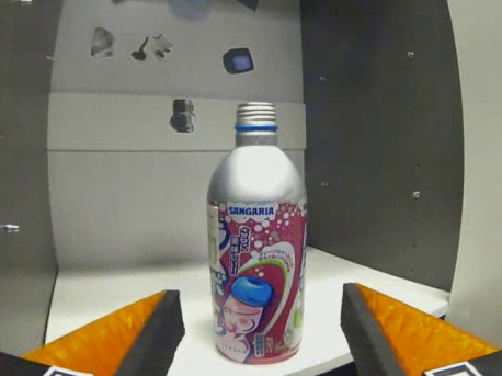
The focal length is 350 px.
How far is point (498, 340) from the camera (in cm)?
19.0
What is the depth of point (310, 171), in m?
0.484
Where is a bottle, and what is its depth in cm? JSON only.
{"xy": [255, 196], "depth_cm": 19.8}
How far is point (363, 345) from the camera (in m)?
0.100
